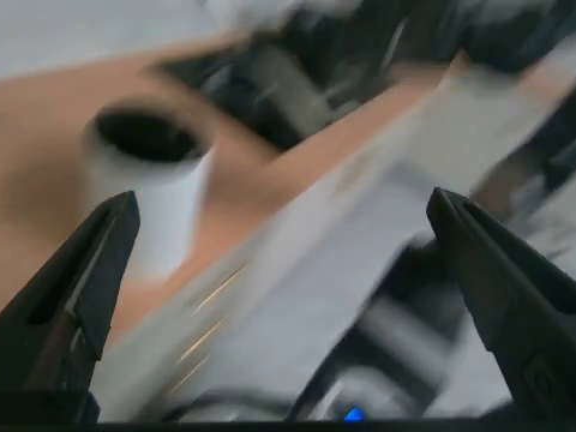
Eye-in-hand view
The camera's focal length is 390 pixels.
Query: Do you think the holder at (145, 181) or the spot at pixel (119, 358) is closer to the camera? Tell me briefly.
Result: The holder at (145, 181) is nearer the lens.
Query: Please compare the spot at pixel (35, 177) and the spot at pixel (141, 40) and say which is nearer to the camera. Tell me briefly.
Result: Closer: the spot at pixel (35, 177)
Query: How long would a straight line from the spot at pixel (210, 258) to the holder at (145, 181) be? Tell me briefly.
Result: 9.1 in or so.
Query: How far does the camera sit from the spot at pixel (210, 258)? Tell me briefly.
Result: Close to 23.9 in.
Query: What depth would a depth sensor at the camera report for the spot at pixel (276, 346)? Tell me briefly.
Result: Close to 57.2 in.
